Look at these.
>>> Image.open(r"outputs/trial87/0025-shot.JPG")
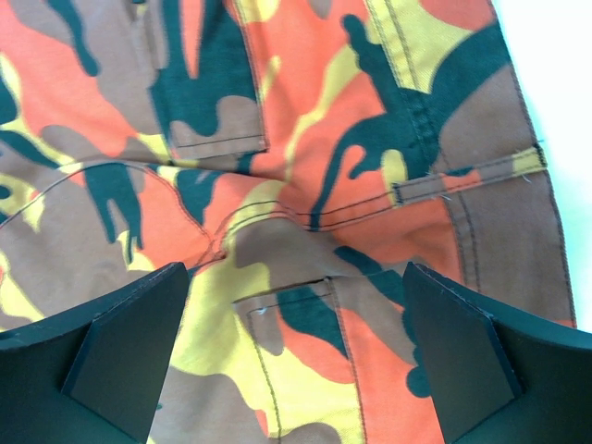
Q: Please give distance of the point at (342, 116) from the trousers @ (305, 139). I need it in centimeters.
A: 2.2 cm.
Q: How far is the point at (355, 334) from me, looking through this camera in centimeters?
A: 20.5 cm.
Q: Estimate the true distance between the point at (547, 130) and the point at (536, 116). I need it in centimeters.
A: 0.7 cm.
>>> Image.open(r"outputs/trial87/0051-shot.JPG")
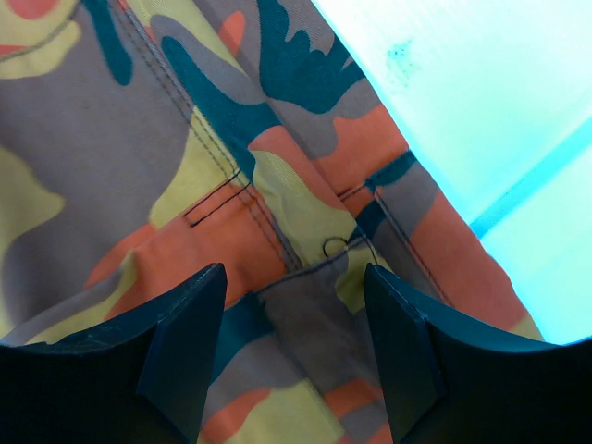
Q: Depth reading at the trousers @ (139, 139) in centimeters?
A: 15.8 cm.
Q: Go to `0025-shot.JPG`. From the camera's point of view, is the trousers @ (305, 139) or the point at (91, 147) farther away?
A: The point at (91, 147).
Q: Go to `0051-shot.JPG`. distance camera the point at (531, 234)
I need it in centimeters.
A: 17.0 cm.
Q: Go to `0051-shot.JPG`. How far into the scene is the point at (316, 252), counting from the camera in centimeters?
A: 15.5 cm.
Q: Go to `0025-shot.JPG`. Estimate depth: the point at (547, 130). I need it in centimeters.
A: 16.0 cm.
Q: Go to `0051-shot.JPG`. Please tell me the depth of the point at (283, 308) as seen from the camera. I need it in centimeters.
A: 15.8 cm.
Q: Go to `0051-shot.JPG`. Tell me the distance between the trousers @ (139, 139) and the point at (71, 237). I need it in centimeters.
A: 5.5 cm.
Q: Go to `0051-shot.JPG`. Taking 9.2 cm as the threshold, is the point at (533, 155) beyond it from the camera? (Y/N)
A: Y.
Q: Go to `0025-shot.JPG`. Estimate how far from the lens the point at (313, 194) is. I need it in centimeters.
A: 19.2 cm.
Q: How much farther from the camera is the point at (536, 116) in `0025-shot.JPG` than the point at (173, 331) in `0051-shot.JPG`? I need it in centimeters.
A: 7.1 cm.
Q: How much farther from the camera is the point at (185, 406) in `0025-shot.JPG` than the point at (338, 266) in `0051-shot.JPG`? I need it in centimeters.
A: 9.1 cm.
